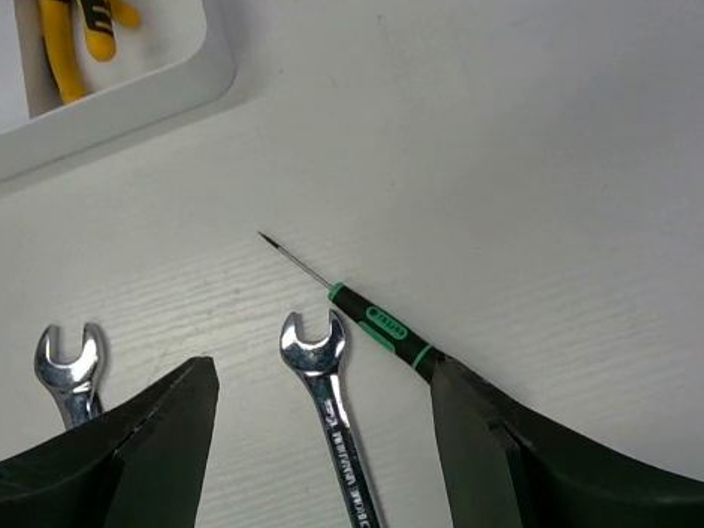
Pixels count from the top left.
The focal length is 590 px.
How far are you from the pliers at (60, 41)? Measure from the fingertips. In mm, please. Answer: 273 millimeters in a straight line.
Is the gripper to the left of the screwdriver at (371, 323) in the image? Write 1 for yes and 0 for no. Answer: 1
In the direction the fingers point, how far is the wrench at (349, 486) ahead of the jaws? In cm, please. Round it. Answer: The wrench at (349, 486): 2 centimeters.
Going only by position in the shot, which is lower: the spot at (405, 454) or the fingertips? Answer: The spot at (405, 454) is lower in the shot.
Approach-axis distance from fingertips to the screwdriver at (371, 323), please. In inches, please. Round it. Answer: I'd say 3 inches.
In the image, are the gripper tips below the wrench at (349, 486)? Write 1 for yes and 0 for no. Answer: 0.
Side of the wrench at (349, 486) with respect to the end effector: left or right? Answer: Right, no doubt.
